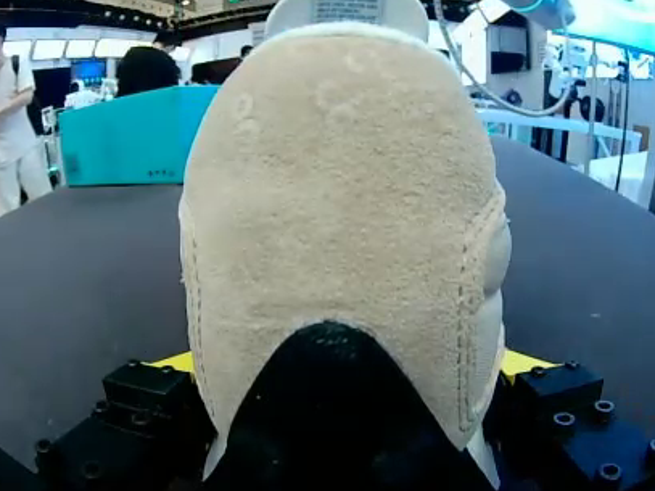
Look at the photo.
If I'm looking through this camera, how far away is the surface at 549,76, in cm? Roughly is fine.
I'd say 212 cm.

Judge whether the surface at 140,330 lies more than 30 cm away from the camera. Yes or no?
No

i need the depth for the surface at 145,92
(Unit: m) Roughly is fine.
0.40 m from the camera.

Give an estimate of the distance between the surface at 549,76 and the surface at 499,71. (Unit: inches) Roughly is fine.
Straight line: 130 in.

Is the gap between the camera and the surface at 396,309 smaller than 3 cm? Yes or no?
No

